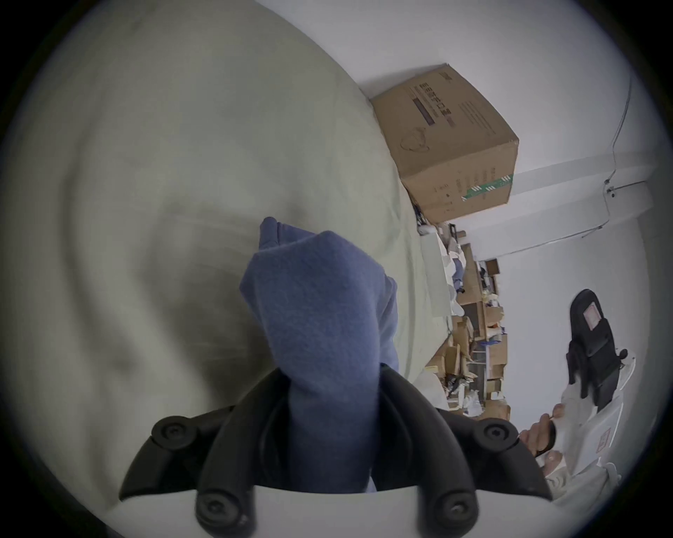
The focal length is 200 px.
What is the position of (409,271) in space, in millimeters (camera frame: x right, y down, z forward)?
(164, 4, 435)

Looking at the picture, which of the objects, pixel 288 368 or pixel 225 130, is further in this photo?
pixel 225 130

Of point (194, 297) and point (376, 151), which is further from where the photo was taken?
point (376, 151)

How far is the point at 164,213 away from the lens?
89 millimetres

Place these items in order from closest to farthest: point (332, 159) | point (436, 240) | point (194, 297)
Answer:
point (194, 297) < point (332, 159) < point (436, 240)

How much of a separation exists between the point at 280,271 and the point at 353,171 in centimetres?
30.6

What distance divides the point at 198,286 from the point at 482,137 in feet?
2.79

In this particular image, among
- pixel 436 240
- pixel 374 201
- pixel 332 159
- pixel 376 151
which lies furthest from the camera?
pixel 436 240

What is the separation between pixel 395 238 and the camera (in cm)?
40.7

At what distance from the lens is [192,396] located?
0.262 feet

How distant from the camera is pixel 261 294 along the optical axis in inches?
2.87

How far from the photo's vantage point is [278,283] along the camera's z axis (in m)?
0.07

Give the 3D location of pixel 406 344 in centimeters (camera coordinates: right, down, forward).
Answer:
(12.8, 13.9, 33.8)

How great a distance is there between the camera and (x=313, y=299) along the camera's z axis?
0.236 ft

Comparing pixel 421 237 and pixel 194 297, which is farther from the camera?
pixel 421 237

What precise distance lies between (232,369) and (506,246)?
327.9 centimetres

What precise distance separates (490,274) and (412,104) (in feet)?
8.84

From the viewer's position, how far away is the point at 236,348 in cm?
11.2

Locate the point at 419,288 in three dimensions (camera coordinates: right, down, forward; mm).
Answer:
(211, 48, 484)

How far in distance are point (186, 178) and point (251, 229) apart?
0.06 meters

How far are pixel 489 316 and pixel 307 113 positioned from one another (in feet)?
8.98

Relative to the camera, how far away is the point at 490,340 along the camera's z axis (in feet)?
6.09

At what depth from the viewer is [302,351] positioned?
0.225 ft
